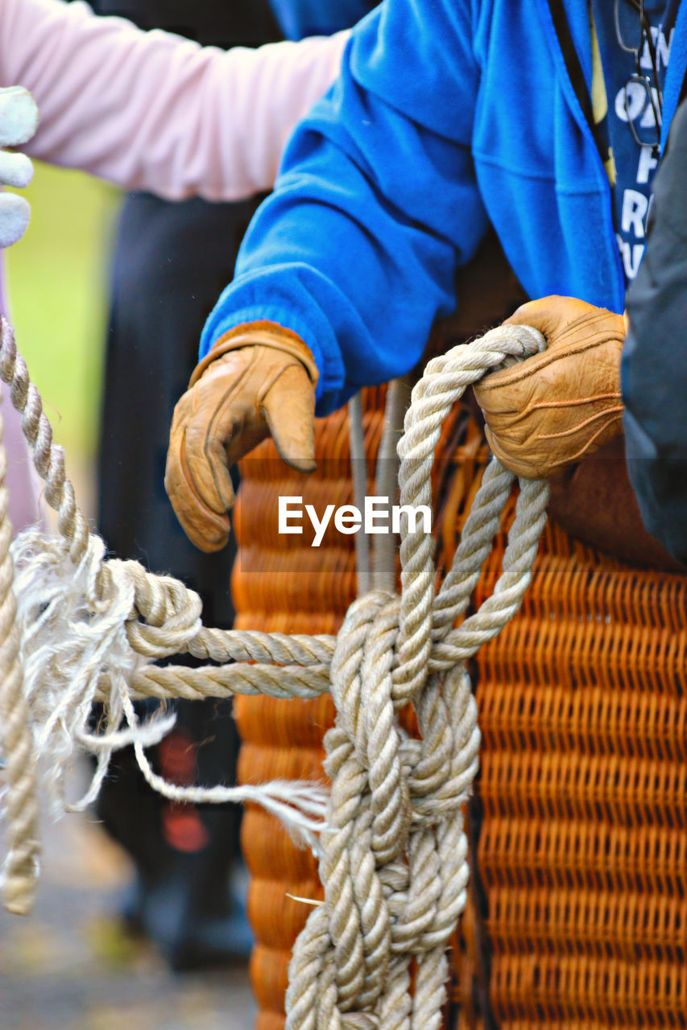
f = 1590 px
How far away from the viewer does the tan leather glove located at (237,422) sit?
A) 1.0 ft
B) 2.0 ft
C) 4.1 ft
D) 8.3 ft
C
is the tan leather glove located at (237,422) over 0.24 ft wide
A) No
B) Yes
B
